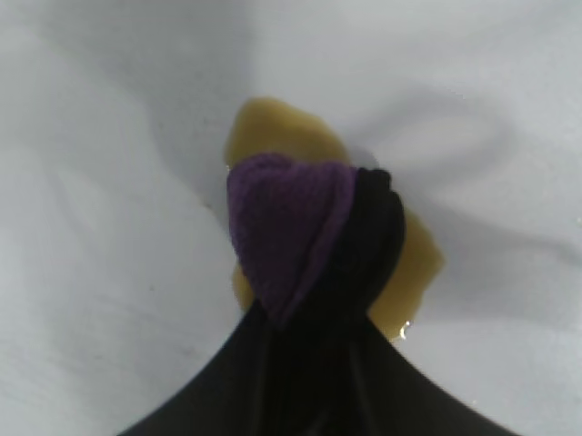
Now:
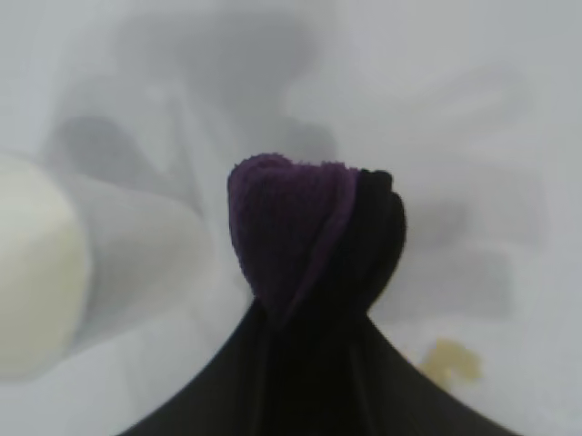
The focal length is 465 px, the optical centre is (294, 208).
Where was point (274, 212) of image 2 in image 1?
moved
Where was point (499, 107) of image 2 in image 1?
out of view
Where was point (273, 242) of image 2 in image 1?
moved
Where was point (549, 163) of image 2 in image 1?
out of view
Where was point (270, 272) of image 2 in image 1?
moved
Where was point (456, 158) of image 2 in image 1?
out of view
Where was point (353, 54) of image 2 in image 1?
out of view
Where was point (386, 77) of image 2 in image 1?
out of view
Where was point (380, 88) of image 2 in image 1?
out of view
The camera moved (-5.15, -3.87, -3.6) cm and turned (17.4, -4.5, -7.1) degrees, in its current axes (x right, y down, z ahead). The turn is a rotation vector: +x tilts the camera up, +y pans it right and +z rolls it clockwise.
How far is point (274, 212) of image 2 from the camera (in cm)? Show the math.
In image 1: it moved, so can't triangulate
Depth ~ 10.6 cm
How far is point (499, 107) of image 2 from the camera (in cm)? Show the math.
In image 1: out of view, so can't triangulate
Depth ~ 17.3 cm
